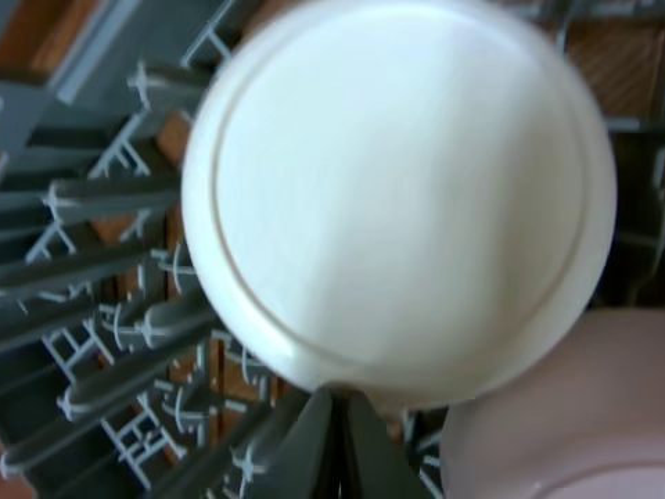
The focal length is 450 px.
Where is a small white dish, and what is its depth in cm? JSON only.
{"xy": [399, 182], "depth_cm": 10.2}
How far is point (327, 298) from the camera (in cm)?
10.3
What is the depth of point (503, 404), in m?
0.12
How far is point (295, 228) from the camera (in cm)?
10.5
